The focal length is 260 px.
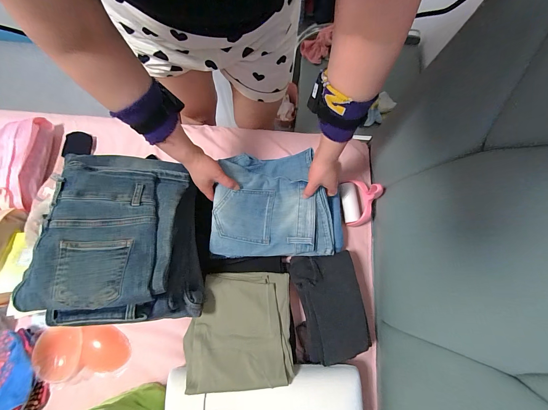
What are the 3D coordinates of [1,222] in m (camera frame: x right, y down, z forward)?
(-0.606, 0.039, 0.589)

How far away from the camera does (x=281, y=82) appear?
25.98 inches

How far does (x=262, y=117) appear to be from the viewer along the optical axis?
0.78 meters

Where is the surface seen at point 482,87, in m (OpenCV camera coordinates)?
(0.280, -0.158, 0.355)

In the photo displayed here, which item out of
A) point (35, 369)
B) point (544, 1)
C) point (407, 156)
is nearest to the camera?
point (544, 1)

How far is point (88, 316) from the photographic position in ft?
1.49

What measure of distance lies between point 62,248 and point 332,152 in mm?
496

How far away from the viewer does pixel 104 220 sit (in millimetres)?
481

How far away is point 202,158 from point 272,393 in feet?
1.60

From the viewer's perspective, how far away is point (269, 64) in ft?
1.96

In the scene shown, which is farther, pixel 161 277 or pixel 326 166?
pixel 326 166

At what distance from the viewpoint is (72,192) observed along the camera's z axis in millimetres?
475

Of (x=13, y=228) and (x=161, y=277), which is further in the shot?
(x=13, y=228)

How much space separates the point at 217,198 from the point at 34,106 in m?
1.51

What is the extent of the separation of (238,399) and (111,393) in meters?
0.32

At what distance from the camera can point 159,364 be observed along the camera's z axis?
62.8 cm

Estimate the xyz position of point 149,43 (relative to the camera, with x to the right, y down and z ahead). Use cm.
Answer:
(-23.5, -30.5, 49.9)

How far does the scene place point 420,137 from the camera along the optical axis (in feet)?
1.56

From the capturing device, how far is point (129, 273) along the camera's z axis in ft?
1.45

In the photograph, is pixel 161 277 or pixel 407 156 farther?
pixel 407 156

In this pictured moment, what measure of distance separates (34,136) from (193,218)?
45.4 centimetres

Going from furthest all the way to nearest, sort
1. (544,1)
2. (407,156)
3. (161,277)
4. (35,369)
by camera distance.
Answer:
(35,369)
(407,156)
(161,277)
(544,1)

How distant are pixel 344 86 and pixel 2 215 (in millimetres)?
765
